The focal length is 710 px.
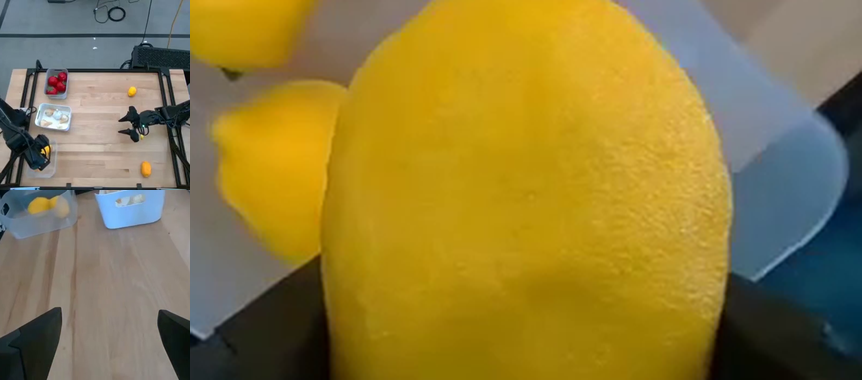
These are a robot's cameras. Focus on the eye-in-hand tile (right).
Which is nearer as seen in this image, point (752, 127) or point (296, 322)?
point (296, 322)

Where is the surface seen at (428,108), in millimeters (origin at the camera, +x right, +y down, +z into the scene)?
(-10, -9, 73)

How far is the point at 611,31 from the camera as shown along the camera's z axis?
0.256 feet

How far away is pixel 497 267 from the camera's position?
0.072 m

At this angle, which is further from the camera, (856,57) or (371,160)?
(856,57)

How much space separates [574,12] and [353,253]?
0.116 feet

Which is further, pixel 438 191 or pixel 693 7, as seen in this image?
pixel 693 7

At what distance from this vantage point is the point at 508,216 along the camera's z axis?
0.238ft

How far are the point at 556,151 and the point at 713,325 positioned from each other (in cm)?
2.6

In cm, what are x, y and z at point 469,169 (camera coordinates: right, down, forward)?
(-0.6, -0.2, 7.3)

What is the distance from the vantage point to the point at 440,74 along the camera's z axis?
74 millimetres

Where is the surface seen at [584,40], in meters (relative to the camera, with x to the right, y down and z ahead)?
(0.006, -0.016, 0.076)

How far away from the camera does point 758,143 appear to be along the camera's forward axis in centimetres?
27.6

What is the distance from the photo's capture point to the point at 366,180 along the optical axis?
75 millimetres

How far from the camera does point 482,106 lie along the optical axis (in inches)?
2.87

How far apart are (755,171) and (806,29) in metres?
0.055

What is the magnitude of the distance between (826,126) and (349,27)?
18.0 cm

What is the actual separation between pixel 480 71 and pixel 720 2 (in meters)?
0.190

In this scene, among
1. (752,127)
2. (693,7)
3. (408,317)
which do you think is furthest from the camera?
(752,127)

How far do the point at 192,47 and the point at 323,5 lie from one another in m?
0.057

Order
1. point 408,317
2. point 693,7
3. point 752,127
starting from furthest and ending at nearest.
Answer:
point 752,127 → point 693,7 → point 408,317

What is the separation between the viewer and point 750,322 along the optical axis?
8.0 cm

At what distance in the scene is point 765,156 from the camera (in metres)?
0.279
